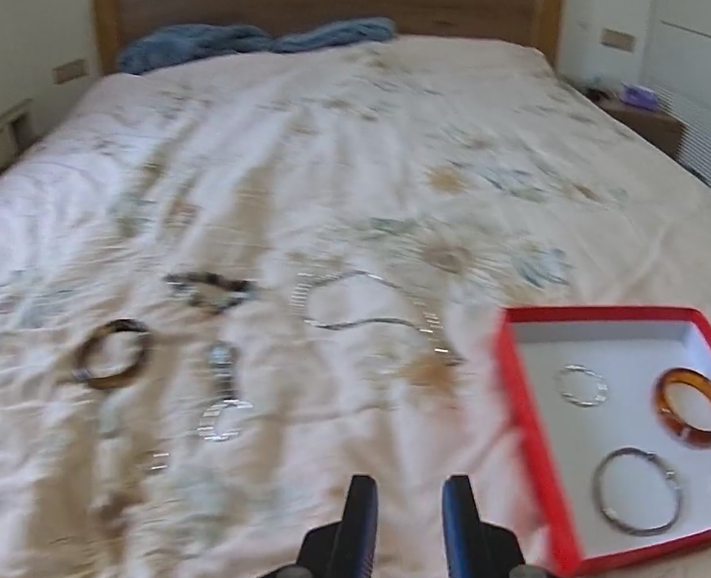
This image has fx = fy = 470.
* **the watch at x=223, y=391 depth value:** 35.5 centimeters
* **range to the wooden headboard at x=326, y=0:** 152.6 centimeters
* **point x=560, y=62 distance from viewpoint:** 172.9 centimeters
* **dist the watch at x=223, y=391 to the floral quilt at x=303, y=175:** 38.5 centimeters
* **the floral quilt at x=303, y=175 depth from viewpoint:** 65.3 centimeters
